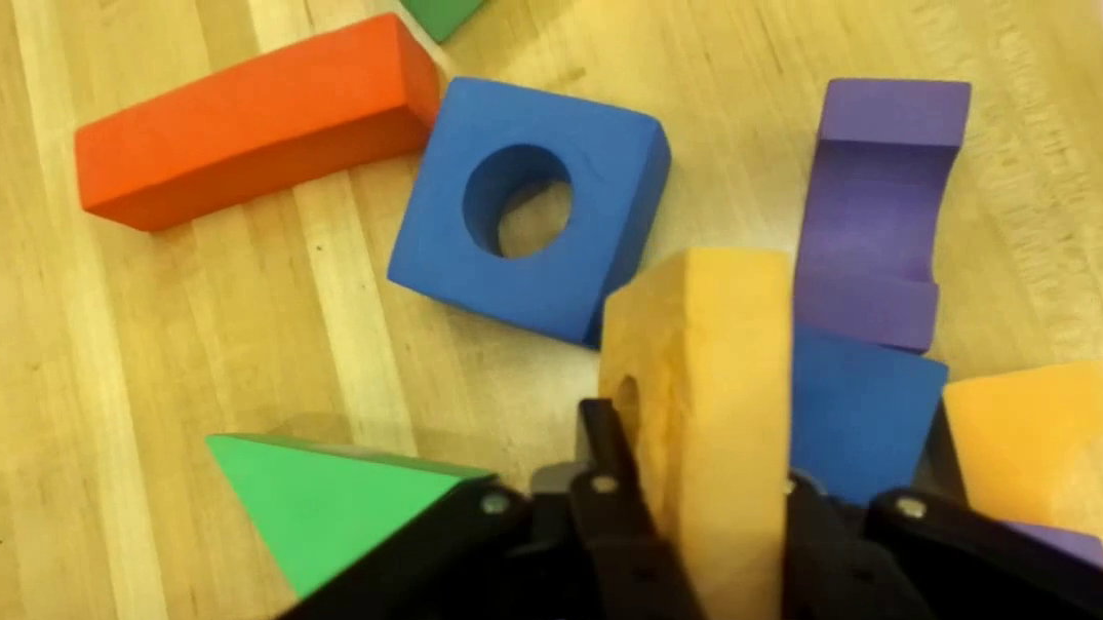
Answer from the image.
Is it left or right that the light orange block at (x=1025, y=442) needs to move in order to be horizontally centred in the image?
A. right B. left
B. left
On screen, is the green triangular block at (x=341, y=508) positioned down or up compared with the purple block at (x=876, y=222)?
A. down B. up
A. down
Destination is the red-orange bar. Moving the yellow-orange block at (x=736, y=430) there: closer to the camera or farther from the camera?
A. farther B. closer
A. farther
